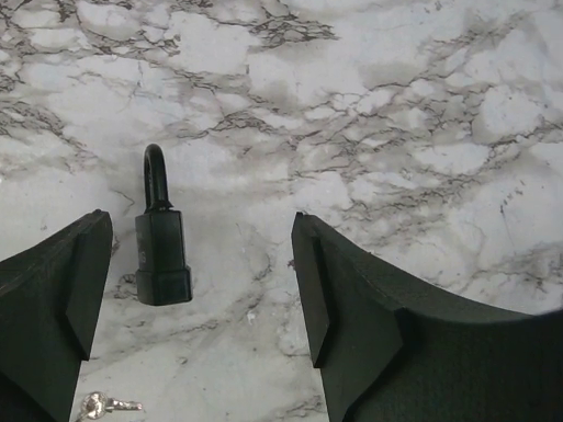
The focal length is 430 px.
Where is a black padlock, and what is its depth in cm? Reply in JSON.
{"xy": [161, 253], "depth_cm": 21.9}
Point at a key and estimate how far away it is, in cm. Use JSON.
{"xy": [110, 406], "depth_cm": 25.7}
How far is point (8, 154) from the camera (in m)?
0.252
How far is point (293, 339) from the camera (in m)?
0.294
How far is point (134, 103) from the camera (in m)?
0.276
